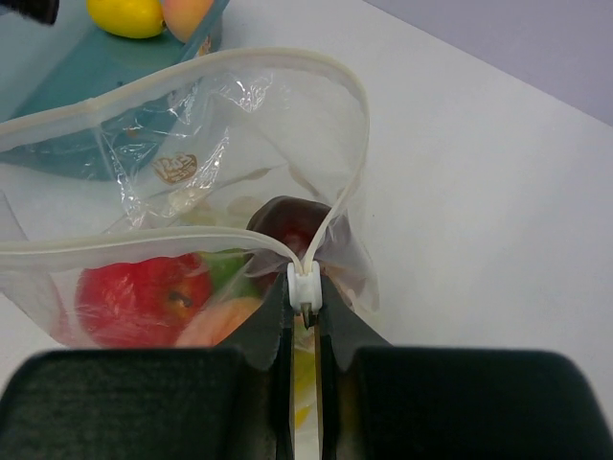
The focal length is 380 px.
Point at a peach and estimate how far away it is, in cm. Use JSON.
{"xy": [184, 14], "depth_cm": 47.3}
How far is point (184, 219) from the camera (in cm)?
24.7
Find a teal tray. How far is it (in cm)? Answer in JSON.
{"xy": [102, 62], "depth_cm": 50.1}
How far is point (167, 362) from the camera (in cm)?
3.3
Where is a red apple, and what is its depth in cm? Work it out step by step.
Position in the image: (132, 306)
Endpoints: (77, 312), (209, 296)
Size in the image = √((209 - 77)² + (312 - 296)²) = 133 px
Physical size ≈ 5.9 cm
Distance from the camera = focal length × physical size / size in the image = 380 × 5.9 / 133 = 16.9 cm
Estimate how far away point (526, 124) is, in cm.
48.1
